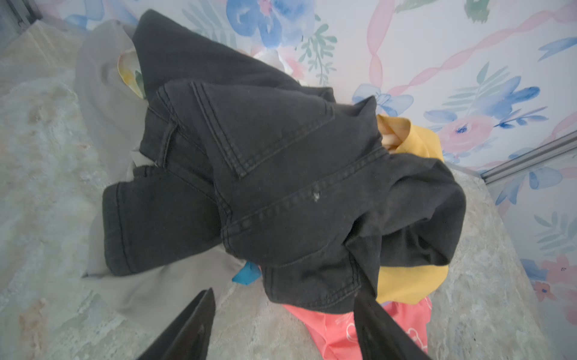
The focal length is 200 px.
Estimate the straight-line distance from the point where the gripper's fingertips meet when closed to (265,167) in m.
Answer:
0.106

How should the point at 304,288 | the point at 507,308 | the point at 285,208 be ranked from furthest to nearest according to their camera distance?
the point at 507,308
the point at 304,288
the point at 285,208

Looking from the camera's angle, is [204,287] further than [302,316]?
No

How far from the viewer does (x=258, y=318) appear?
26.5 cm

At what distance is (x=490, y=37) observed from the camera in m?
0.357

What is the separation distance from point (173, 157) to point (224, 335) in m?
0.209

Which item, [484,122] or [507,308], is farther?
[484,122]

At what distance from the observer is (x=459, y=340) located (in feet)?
1.175

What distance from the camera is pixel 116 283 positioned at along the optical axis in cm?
19.1

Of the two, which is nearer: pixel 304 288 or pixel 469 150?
pixel 304 288

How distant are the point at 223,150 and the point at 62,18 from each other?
0.470 m

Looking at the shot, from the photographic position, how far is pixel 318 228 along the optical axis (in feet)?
0.579

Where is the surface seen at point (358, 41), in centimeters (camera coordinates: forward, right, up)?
(37.2, 13.8, 24.7)

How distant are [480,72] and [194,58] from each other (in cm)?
54.0

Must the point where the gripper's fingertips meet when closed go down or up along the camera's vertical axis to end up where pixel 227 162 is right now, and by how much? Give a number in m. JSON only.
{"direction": "up", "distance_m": 0.068}

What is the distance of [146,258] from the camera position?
7.76 inches

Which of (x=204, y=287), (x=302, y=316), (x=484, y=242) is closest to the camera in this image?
(x=204, y=287)

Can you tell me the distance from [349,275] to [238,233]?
0.137 m

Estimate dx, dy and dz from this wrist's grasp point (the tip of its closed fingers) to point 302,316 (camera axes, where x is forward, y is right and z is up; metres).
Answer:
(0.155, 0.023, -0.102)

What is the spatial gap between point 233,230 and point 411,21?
43.1cm

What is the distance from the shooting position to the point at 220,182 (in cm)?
17.8

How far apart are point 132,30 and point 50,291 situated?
1.272 ft

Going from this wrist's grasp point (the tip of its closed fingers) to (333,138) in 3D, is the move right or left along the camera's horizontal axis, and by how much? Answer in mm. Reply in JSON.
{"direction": "right", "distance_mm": 49}

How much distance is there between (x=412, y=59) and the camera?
396 mm

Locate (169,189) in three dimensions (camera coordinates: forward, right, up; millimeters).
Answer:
(233, -132, -6)

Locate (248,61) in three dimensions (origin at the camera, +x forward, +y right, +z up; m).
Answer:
(0.326, -0.057, 0.185)

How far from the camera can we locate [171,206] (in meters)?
0.225
